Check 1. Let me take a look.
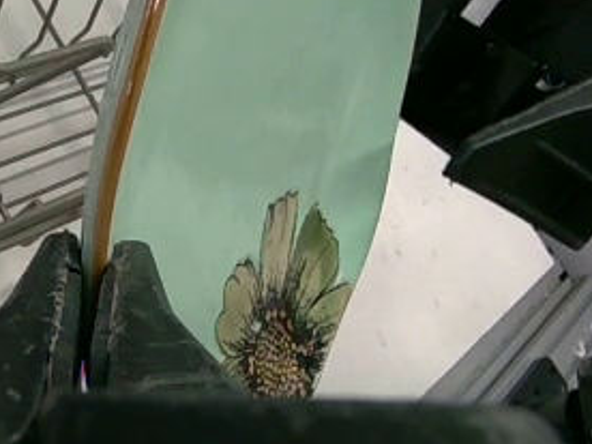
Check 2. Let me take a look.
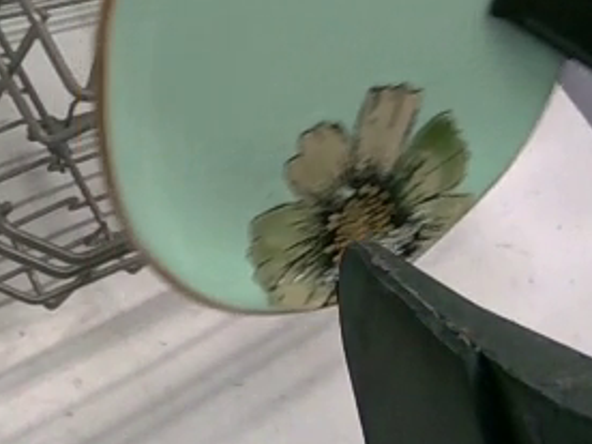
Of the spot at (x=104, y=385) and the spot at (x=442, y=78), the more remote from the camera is the spot at (x=104, y=385).
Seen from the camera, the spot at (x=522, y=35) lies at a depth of 31.5 centimetres.
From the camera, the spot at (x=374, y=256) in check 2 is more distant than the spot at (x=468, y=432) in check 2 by 4.1 centimetres.
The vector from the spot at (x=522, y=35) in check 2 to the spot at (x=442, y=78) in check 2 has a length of 3.6 centimetres.
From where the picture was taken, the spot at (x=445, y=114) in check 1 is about 36.5 centimetres away.
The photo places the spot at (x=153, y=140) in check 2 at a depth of 21.8 centimetres.
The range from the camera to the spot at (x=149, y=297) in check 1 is 11.2 centimetres.
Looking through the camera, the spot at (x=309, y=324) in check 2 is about 62.1 centimetres away.
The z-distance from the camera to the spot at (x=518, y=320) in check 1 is 87.6 centimetres.
